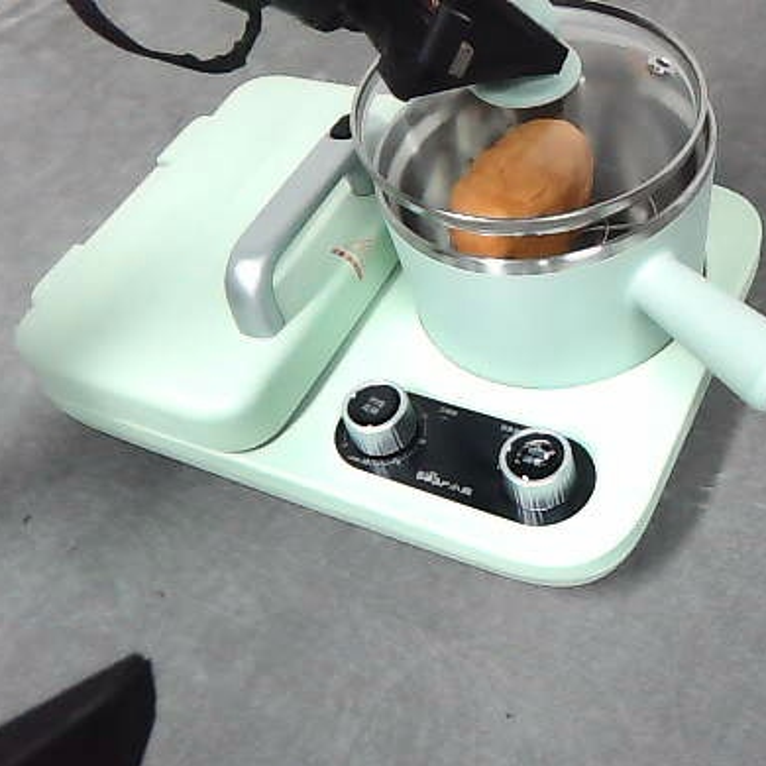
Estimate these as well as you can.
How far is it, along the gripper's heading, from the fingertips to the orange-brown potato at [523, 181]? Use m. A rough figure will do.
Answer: 0.32
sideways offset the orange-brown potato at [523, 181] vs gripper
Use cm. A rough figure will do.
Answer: 2 to the right
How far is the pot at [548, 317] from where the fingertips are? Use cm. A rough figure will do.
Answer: 29
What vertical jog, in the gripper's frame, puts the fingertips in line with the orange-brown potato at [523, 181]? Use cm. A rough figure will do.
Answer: 5 up
